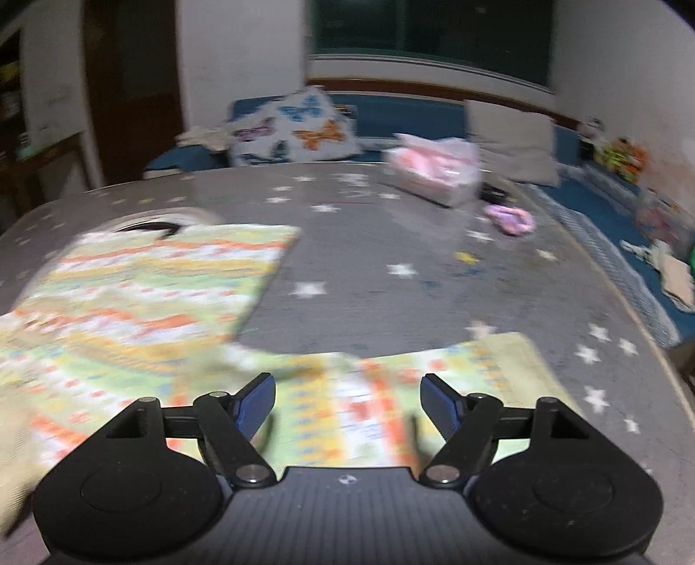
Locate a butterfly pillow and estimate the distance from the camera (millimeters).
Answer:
[296, 131], 1370 millimeters

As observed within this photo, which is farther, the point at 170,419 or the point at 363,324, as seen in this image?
the point at 363,324

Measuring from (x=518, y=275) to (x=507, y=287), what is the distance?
0.099 feet

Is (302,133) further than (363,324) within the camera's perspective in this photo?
Yes

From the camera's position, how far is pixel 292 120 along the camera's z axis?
137.6cm

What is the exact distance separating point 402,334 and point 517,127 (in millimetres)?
1871

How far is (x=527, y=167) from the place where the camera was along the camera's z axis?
152.2 centimetres

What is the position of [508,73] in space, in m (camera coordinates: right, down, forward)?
(1.364, -1.932, 1.973)

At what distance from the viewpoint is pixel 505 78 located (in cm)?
189.8

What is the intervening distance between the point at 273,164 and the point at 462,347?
479 millimetres

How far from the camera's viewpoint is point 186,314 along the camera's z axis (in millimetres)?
230

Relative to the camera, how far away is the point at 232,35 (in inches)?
52.75

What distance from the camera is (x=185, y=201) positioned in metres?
0.429

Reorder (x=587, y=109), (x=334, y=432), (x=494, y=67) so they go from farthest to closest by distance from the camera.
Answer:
(x=494, y=67) > (x=587, y=109) > (x=334, y=432)

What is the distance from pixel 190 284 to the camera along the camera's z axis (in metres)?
0.267

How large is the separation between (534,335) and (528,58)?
3010 millimetres

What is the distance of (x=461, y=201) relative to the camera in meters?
0.415

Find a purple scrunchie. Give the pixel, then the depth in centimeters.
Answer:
(511, 220), 34.8 centimeters

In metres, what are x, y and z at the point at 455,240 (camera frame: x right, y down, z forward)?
(0.119, -0.067, 0.336)

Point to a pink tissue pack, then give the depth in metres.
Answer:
(435,174), 0.389 metres
